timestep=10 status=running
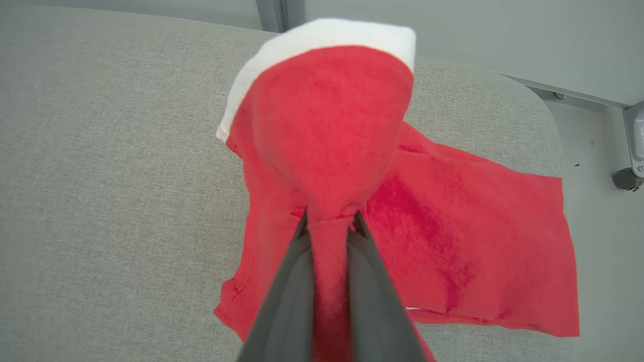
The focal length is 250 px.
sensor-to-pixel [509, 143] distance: 25.9 cm
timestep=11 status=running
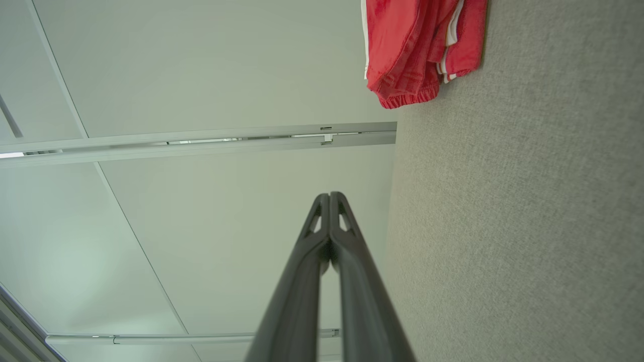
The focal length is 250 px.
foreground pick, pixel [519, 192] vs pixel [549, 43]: pixel [549, 43]
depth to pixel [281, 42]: 54.6 cm
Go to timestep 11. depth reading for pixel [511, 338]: 15.4 cm
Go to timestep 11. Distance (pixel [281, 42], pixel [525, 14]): 51.5 cm
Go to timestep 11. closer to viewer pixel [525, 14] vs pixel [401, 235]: pixel [525, 14]
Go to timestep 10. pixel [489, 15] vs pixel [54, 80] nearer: pixel [54, 80]
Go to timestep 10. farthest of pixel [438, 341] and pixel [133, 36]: pixel [133, 36]
